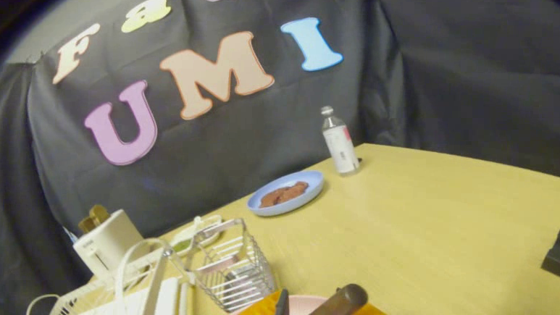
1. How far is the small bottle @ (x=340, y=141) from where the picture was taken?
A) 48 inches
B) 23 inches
B
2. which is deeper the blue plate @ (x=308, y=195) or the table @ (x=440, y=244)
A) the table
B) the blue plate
B
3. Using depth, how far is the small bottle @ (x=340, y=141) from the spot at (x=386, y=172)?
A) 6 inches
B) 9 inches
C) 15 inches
A
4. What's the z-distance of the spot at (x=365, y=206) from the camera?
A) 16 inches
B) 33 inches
A
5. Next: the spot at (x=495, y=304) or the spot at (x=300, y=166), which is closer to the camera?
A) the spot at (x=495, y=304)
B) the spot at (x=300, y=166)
A
